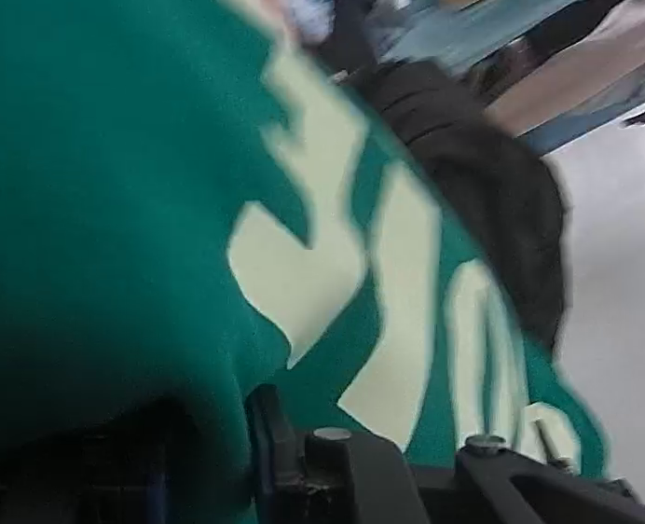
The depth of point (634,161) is 2.34 meters.
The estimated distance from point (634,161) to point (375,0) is 1.10 meters.
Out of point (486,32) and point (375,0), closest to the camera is point (486,32).
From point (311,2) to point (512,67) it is 0.77 meters.
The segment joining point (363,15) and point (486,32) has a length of 0.60 meters.
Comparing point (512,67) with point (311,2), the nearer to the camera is point (512,67).
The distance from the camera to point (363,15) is 2.23 meters.
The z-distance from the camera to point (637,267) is 2.15 meters.
